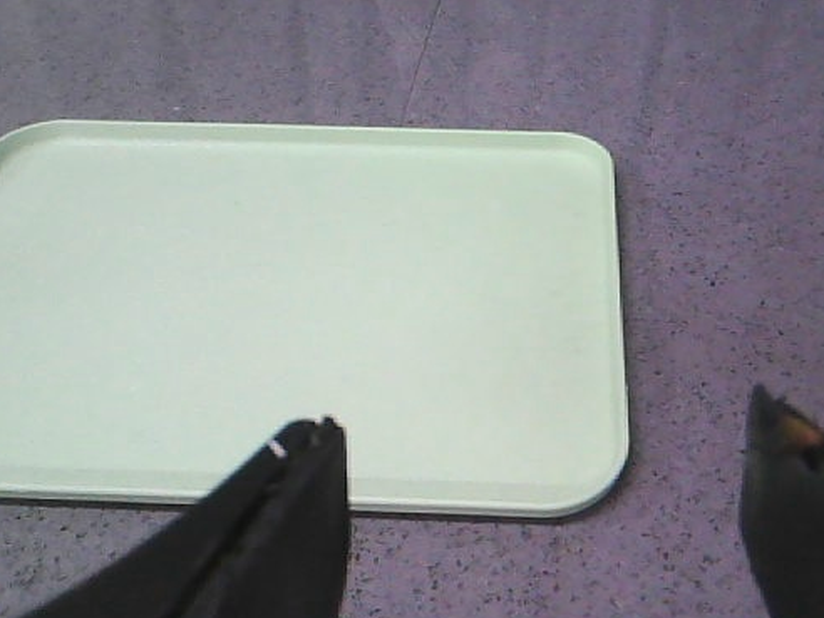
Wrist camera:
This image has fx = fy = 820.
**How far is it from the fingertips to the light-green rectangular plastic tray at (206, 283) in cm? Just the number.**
34.3

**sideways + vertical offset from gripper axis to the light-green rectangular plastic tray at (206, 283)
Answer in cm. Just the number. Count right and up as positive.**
[-16.5, -9.3]

